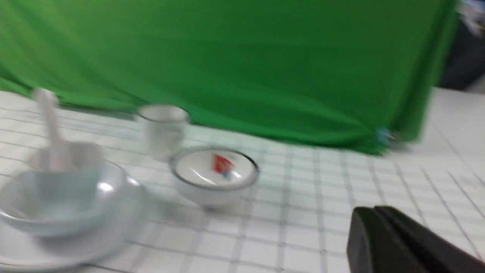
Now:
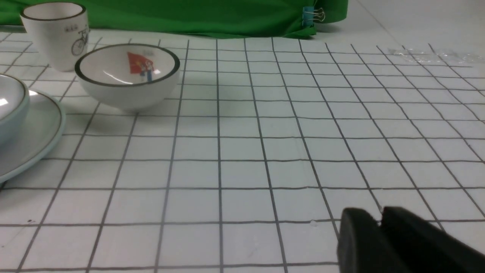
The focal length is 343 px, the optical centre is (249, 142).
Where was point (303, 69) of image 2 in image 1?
[372, 186]
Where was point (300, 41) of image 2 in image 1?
[368, 157]
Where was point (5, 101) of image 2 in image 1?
[110, 187]
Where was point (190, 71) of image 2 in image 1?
[262, 175]
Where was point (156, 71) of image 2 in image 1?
[235, 174]
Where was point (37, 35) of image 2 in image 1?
[146, 131]
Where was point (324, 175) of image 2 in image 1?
out of view
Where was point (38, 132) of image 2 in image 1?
[127, 215]
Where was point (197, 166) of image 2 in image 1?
[256, 272]
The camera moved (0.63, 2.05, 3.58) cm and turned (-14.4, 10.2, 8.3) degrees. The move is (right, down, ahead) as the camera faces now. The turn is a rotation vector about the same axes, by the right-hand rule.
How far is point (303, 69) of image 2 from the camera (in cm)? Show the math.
Match in image 1: (372, 186)
Lens distortion: small
Corrected for the turn = (372, 186) rotated by (14.4, -10.2, -8.3) degrees = (306, 86)
Shift in y = 86 - 69 = 17 px
Pixels from centre = 86 - 142 = -56 px
Depth = (focal length * move down - pixels from centre * move ahead) / shift = (343 * 2.05 - (-56) * 3.58) / 17 = (703.15 - (-200.48)) / 17 = 903.63 / 17 = 53.2 cm
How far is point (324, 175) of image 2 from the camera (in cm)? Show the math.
Match in image 1: out of view, so can't triangulate
Depth ~ 34.1 cm
